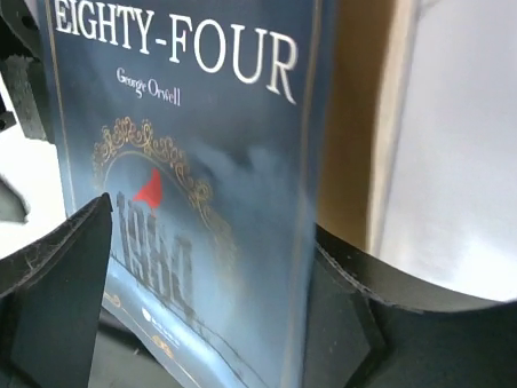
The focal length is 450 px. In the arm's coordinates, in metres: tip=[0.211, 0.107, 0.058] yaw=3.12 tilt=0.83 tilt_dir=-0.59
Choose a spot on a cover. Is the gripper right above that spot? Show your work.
Cover: at (197, 100)
Where the gripper would land: (189, 207)
Error right in the picture ≈ 0.011 m
Error up in the picture ≈ 0.043 m
Picture right, in the arm's axes = (cos(yaw), sin(yaw)) = (cos(3.12), sin(3.12)) = (-1.000, 0.022)
Picture up, in the arm's axes = (-sin(yaw), cos(yaw)) = (-0.022, -1.000)
Move = error right × picture right + error up × picture up = 0.011 × (-1.000, 0.022) + 0.043 × (-0.022, -1.000) = (-0.012, -0.043) m
Goal = tip + move = (0.211, 0.107) + (-0.012, -0.043) = (0.199, 0.064) m
Distance to move = √((-0.012)² + (-0.043)²) = 0.045 m
Lined up (within 0.02 m)? 0.045 ≥ 0.02, so no
